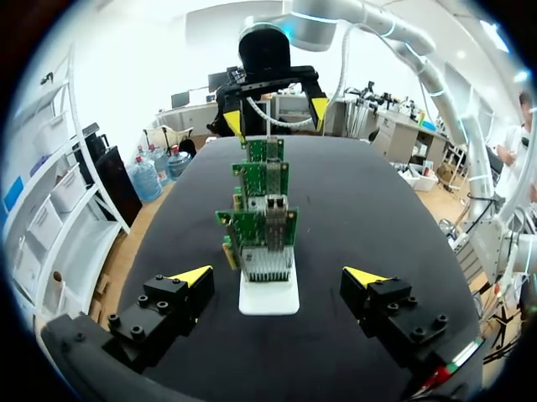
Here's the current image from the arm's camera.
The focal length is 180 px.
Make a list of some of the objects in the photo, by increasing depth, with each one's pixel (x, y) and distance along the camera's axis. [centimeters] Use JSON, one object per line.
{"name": "green circuit board", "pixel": [247, 229], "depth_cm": 14.7}
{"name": "green circuit board", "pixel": [258, 179], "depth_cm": 20.4}
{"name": "green circuit board", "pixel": [263, 150], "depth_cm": 25.5}
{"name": "blue water bottle", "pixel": [145, 178], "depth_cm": 137.7}
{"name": "blue water bottle", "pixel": [177, 162], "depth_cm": 139.6}
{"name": "white office desk", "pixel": [397, 137], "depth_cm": 152.1}
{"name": "blue water bottle", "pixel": [158, 156], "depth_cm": 153.4}
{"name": "white storage bin", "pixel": [424, 183], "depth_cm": 159.0}
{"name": "black computer monitor", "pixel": [182, 99], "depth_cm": 198.9}
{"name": "black computer monitor", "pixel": [216, 79], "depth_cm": 201.5}
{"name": "white office desk", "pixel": [196, 116], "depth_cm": 266.8}

